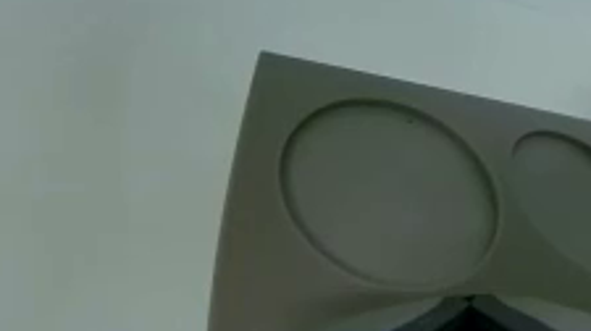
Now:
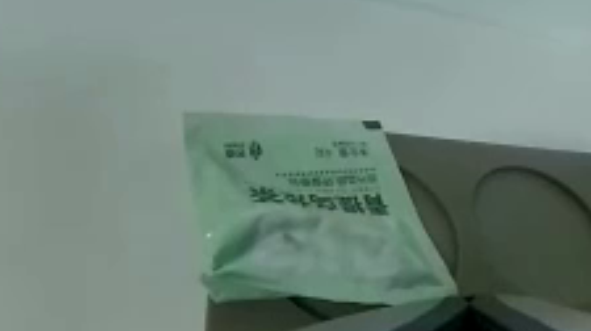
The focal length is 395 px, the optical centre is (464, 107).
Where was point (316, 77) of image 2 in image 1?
[343, 41]
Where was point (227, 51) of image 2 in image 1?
[252, 10]
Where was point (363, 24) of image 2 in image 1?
out of view
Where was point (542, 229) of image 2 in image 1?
[581, 199]
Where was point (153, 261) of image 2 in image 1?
[167, 214]
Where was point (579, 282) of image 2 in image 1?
out of view
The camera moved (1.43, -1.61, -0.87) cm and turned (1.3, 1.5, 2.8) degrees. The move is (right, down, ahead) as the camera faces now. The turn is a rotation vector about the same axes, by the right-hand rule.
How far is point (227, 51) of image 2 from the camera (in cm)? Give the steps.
Match in image 1: (252, 10)
Lens distortion: too large to triangulate
Depth by eye: about 29.0 cm
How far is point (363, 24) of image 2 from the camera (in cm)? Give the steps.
Match in image 1: out of view, so can't triangulate
Depth by eye: about 40.7 cm
